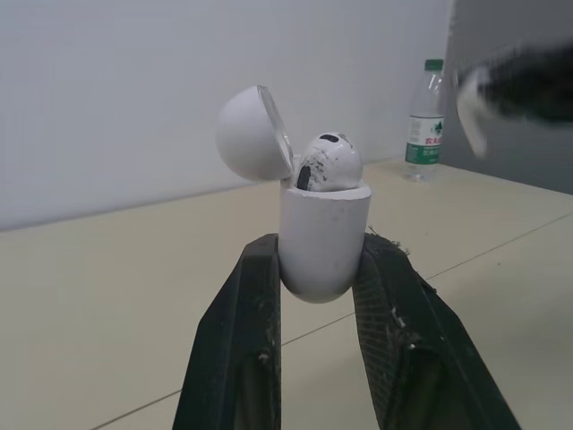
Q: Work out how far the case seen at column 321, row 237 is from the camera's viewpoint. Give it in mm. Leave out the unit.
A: 77
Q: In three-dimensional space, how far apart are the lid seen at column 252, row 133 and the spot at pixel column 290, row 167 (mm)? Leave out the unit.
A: 12
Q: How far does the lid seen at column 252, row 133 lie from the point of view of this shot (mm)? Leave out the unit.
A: 68
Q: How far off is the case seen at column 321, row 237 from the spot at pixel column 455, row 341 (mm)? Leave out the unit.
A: 32
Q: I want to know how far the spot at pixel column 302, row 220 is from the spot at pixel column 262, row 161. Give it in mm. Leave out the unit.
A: 16
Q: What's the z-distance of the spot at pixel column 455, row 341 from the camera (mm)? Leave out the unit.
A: 61
